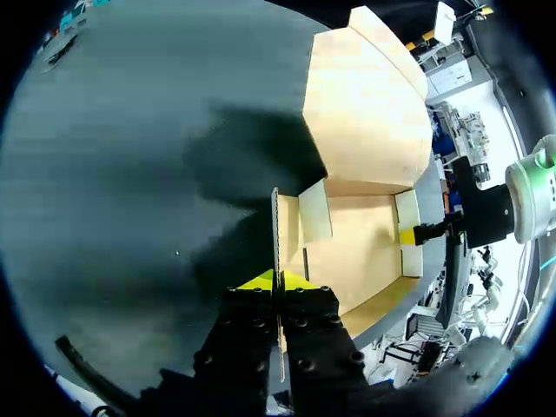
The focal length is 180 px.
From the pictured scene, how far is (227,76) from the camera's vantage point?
0.150 metres

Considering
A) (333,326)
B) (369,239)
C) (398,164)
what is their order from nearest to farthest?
(333,326) < (398,164) < (369,239)

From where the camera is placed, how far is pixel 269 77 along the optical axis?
0.175 metres

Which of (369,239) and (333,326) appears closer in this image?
(333,326)

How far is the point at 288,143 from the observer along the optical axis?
0.560ft

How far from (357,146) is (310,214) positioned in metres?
0.068

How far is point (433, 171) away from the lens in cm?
42.7

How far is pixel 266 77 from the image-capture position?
173 millimetres

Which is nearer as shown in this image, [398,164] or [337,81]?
[337,81]

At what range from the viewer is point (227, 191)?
137 millimetres

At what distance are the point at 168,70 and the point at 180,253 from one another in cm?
17.3

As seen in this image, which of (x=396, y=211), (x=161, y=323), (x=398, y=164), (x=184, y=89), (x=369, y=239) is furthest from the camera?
(x=396, y=211)

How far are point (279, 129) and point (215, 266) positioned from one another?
5.28 inches

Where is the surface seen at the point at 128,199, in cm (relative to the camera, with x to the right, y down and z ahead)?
(-11.0, -0.3, 10.0)

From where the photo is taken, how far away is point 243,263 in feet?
0.442

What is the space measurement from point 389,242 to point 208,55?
1.099 feet

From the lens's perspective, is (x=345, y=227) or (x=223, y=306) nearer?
(x=223, y=306)

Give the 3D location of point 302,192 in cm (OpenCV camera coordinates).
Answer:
(2.1, -1.1, 16.9)

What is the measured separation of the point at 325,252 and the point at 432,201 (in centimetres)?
42.5

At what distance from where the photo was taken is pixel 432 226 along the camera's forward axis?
19.1cm

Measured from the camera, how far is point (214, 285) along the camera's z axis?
0.121m

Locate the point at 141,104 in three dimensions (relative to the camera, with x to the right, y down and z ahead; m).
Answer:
(-0.121, -0.087, 0.108)

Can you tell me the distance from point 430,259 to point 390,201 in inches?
10.54
